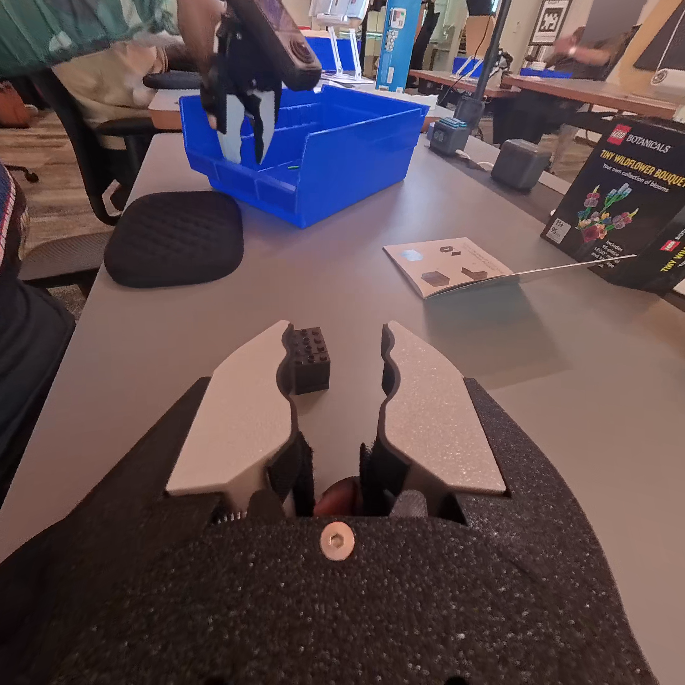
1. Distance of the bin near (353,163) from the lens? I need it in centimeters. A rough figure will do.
36
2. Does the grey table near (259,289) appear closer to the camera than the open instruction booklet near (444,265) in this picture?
Yes
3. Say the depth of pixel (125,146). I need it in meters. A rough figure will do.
0.87
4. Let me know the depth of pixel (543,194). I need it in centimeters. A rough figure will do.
51
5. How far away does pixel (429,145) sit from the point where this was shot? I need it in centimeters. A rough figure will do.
67
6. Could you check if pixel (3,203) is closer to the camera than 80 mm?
No
